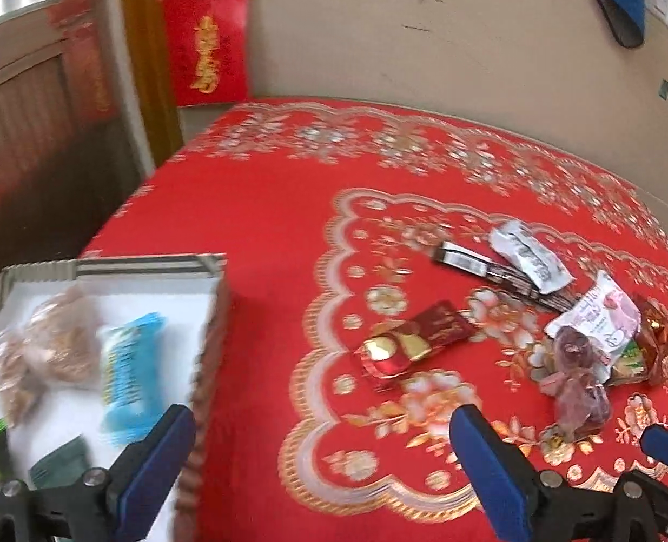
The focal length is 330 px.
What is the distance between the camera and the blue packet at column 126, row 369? 146 mm
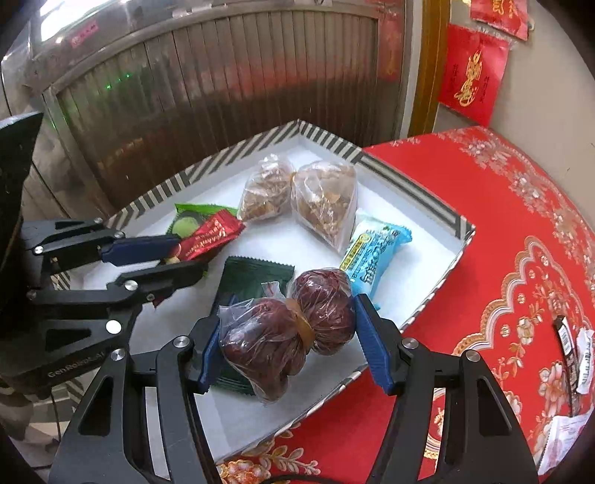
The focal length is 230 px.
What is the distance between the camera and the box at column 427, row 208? 166 mm
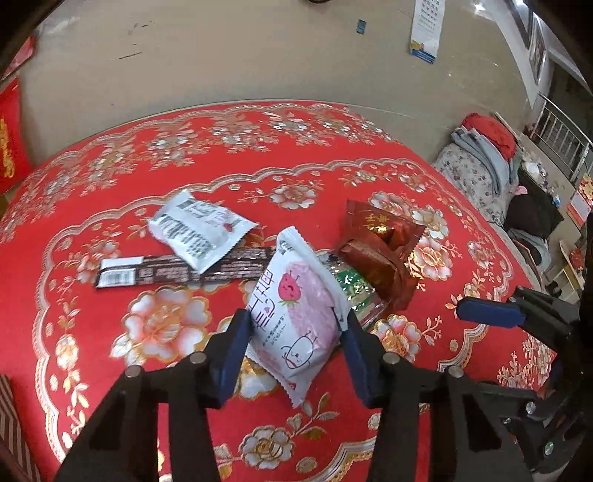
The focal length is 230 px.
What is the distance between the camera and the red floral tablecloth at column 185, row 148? 263 mm
